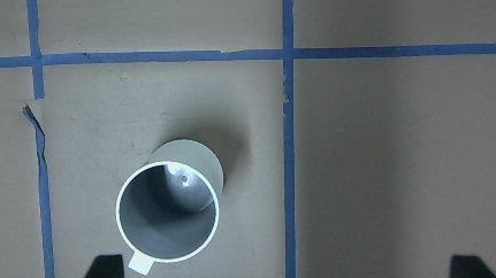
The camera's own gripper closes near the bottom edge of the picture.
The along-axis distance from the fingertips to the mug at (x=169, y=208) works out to 35 cm.
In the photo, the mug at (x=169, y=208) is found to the left of the gripper.
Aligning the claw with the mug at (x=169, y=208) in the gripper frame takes 8 cm to the left and 11 cm down.
